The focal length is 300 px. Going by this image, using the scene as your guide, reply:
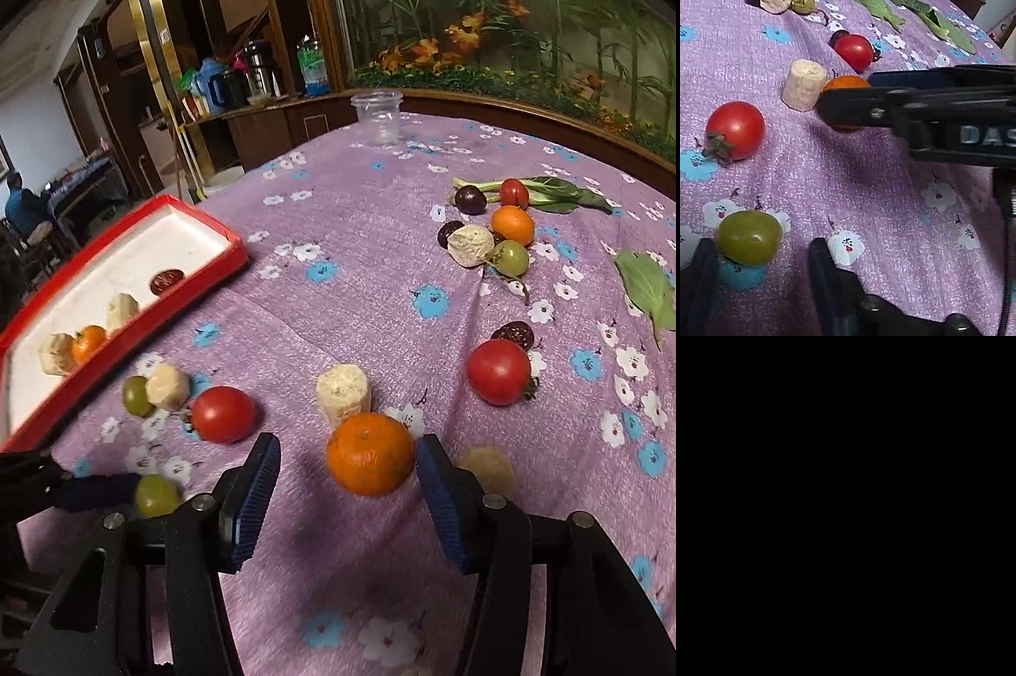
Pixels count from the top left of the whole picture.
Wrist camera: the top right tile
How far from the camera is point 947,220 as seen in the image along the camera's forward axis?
185 millimetres

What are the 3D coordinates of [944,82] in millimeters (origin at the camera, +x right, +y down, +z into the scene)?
(62, -51, 174)

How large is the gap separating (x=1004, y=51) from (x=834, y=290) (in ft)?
5.266

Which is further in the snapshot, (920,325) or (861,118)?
(861,118)

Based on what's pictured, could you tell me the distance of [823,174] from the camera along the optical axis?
0.167m

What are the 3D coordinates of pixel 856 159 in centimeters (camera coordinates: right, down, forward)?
(0.5, -0.5, 18.5)

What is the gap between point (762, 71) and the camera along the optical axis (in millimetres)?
204

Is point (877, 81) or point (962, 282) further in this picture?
point (877, 81)

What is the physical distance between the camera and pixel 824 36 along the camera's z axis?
275mm

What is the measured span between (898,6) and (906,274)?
0.451 metres

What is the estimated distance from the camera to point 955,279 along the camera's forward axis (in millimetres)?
160

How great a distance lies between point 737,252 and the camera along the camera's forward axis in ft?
0.354

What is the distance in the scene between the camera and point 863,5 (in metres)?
0.373

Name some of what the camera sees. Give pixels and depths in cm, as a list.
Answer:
- green tomato (750, 242): 10.9 cm

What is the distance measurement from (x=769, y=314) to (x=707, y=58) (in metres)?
0.181

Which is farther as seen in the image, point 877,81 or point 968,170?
point 968,170

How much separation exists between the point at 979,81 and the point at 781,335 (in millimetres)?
166

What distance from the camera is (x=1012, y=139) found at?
0.086 m
